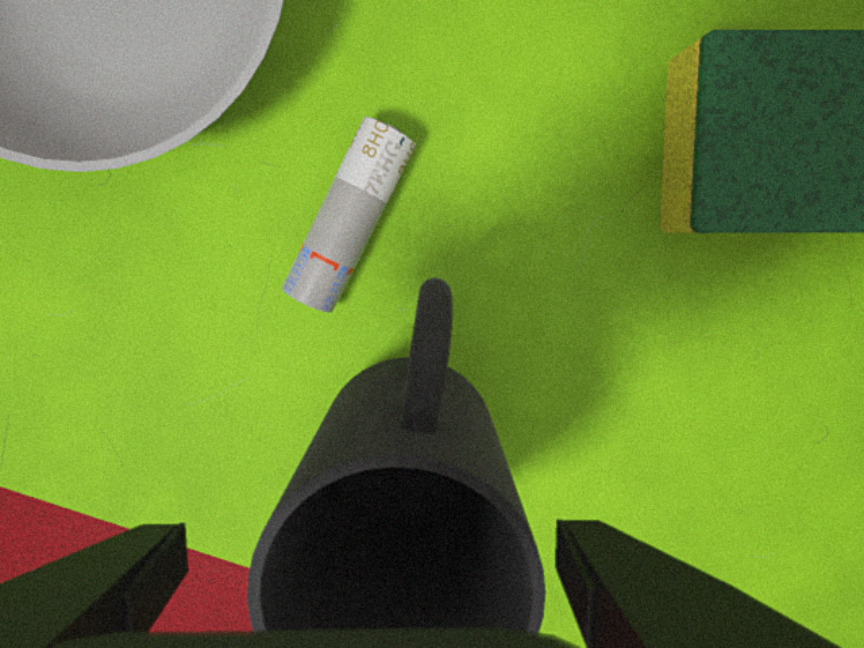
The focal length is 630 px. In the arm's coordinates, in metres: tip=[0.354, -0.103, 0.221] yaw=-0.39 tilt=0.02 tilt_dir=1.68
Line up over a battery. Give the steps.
Battery: at (348, 215)
Going straight down, the gripper lands at: (397, 394)
Offset right in the picture ≈ -0.016 m
Offset up in the picture ≈ 0.070 m
Picture right, in the arm's axes = (cos(yaw), sin(yaw)) = (cos(-0.39), sin(-0.39)) = (0.925, -0.380)
Picture up, in the arm's axes = (-sin(yaw), cos(yaw)) = (0.380, 0.925)
Move = offset right · picture right + offset up · picture up = -0.016 · (0.925, -0.380) + 0.070 · (0.380, 0.925) = (0.012, 0.071) m
Goal = tip + move = (0.354, -0.103) + (0.012, 0.071) = (0.366, -0.032) m
Distance to move = √(0.012² + 0.071²) = 0.072 m
Already lined up (within 0.02 m)? 0.072 ≥ 0.02, so no
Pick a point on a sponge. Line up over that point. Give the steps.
Sponge: at (766, 134)
Going straight down, the gripper lands at: (397, 394)
Offset right in the picture ≈ 0.123 m
Offset up in the picture ≈ 0.095 m
Picture right, in the arm's axes = (cos(yaw), sin(yaw)) = (cos(-0.39), sin(-0.39)) = (0.925, -0.380)
Picture up, in the arm's axes = (-sin(yaw), cos(yaw)) = (0.380, 0.925)
Move = offset right · picture right + offset up · picture up = 0.123 · (0.925, -0.380) + 0.095 · (0.380, 0.925) = (0.150, 0.041) m
Goal = tip + move = (0.354, -0.103) + (0.150, 0.041) = (0.504, -0.062) m
Distance to move = √(0.150² + 0.041²) = 0.156 m
Already lined up (within 0.02 m)? 0.156 ≥ 0.02, so no
